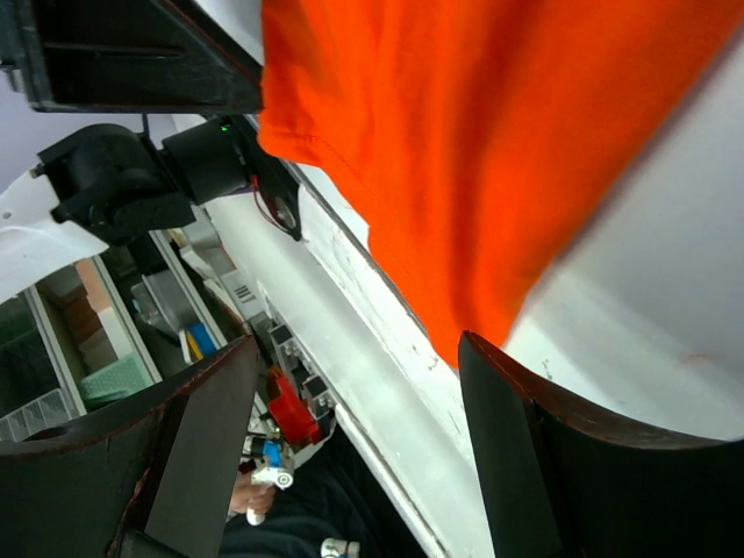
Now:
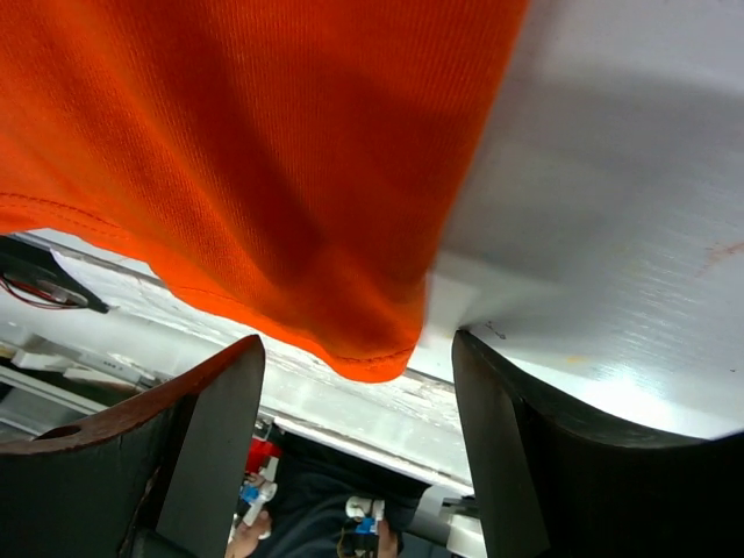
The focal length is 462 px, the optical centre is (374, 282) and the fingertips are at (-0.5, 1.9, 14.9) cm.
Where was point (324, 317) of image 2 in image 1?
[446, 297]
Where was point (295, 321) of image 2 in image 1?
[430, 294]
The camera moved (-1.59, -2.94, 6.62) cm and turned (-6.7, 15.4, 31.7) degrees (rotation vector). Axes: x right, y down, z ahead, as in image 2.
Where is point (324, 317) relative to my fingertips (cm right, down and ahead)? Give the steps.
Same point in image 1: (446, 297)
Lens distortion: small
Corrected for the turn = (446, 297) rotated by (6.7, -15.4, -31.7) degrees = (310, 239)
Shift in y = 239 - 317 = -78 px
Pixels from centre = 239 - 282 = -43 px
Depth = (focal length * move down - pixels from centre * move ahead) / shift = (462 * (-2.94) - (-43) * 6.62) / (-78) = (-1358.28 - (-284.66)) / (-78) = -1073.62 / (-78) = 13.8 cm
Right of the camera = (x - centre x) * depth / focal length = (324 - 374) * 13.8 / 462 = -1.5 cm
Down from the camera = (y - centre y) * depth / focal length = (317 - 282) * 13.8 / 462 = 1.0 cm
From the fingertips = (right, down, depth) - fingertips = (-1.5, 1.0, 13.8) - (-0.5, 1.9, 14.9) = (-1.0, -0.9, -1.1) cm
Between the fingers? maybe
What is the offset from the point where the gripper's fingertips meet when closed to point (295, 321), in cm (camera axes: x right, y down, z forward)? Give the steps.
Same point in image 1: (430, 294)
Lens distortion: small
Corrected for the turn = (430, 294) rotated by (6.7, -15.4, -31.7) degrees = (294, 245)
Shift in y = 245 - 321 = -76 px
Pixels from centre = 245 - 282 = -37 px
Depth = (focal length * move down - pixels from centre * move ahead) / shift = (462 * (-2.94) - (-37) * 6.62) / (-76) = (-1358.28 - (-244.94)) / (-76) = -1113.34 / (-76) = 14.6 cm
Right of the camera = (x - centre x) * depth / focal length = (295 - 374) * 14.6 / 462 = -2.5 cm
Down from the camera = (y - centre y) * depth / focal length = (321 - 282) * 14.6 / 462 = 1.2 cm
From the fingertips = (right, down, depth) - fingertips = (-2.5, 1.2, 14.6) - (-0.5, 1.9, 14.9) = (-2.0, -0.7, -0.3) cm
Between the fingers? yes
